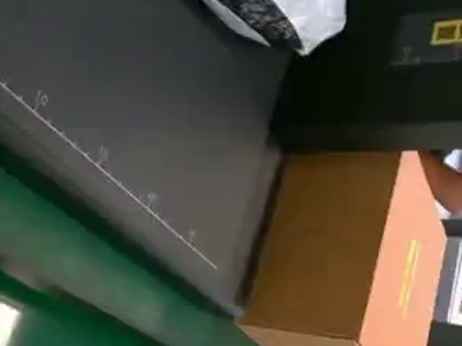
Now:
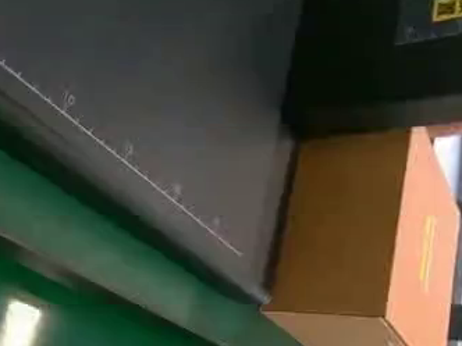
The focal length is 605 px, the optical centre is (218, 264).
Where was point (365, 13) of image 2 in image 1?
[364, 30]
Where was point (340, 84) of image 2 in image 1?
[332, 100]
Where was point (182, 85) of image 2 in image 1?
[168, 91]
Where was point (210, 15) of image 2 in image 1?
[203, 21]
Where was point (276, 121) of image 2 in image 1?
[263, 135]
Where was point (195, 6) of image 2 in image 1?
[188, 11]
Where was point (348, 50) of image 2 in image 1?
[344, 67]
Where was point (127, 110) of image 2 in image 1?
[106, 114]
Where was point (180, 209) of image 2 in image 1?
[155, 218]
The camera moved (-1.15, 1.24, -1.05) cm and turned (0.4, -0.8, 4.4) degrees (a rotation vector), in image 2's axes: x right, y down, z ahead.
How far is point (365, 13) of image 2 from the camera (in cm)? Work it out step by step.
Match in image 1: (364, 30)
Lens distortion: small
Without the rotation = (364, 30) rotated by (-0.4, 0.8, -4.4) degrees = (354, 23)
Shift in x = 354 - 365 = -11 px
Pixels from centre = 354 - 218 = 136 px
Depth = (focal length * move right - pixels from centre * move ahead) / shift = (605 * (-1.15) - 136 * (-1.05)) / (-11) = (-695.75 - (-142.8)) / (-11) = -552.95 / (-11) = 50.3 cm
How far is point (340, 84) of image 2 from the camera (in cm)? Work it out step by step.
Match in image 1: (332, 100)
Lens distortion: small
Without the rotation = (332, 100) rotated by (-0.4, 0.8, -4.4) degrees = (328, 96)
Shift in x = 328 - 340 = -12 px
Pixels from centre = 328 - 218 = 110 px
Depth = (focal length * move right - pixels from centre * move ahead) / shift = (605 * (-1.15) - 110 * (-1.05)) / (-12) = (-695.75 - (-115.5)) / (-12) = -580.25 / (-12) = 48.4 cm
